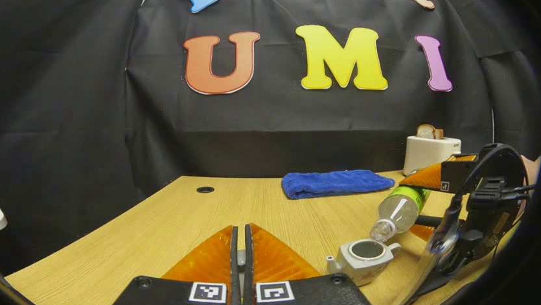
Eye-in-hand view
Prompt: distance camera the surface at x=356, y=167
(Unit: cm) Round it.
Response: About 70 cm.

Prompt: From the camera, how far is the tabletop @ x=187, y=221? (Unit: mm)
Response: Looks like 358 mm.

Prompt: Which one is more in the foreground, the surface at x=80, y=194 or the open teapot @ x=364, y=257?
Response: It's the open teapot @ x=364, y=257.

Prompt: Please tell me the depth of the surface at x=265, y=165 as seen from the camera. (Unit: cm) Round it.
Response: 71 cm, roughly.

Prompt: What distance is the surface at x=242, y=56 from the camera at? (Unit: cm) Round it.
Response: Roughly 68 cm.

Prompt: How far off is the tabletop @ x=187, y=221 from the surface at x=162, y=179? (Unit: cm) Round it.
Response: Somewhere around 48 cm.

